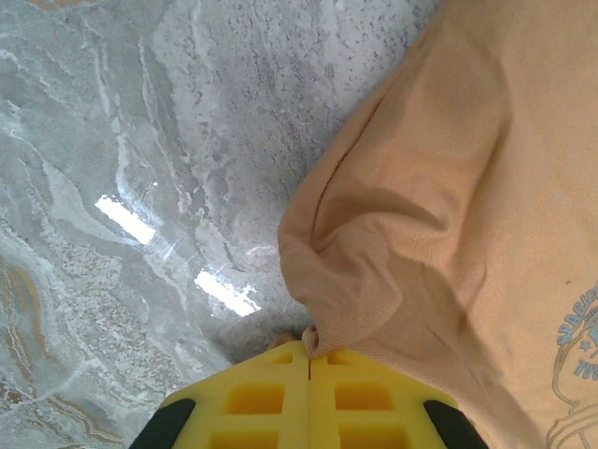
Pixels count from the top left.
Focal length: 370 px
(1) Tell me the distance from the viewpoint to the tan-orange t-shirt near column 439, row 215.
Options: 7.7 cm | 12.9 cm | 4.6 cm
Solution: 12.9 cm
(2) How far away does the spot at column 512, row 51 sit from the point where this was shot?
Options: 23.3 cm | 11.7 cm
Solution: 11.7 cm
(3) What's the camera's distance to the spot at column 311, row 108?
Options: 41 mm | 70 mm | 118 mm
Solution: 118 mm
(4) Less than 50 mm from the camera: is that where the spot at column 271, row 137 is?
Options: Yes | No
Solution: No
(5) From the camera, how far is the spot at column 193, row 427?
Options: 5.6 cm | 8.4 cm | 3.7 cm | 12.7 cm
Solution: 5.6 cm
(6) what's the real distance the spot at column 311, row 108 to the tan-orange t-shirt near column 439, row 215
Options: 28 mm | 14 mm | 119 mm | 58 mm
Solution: 58 mm
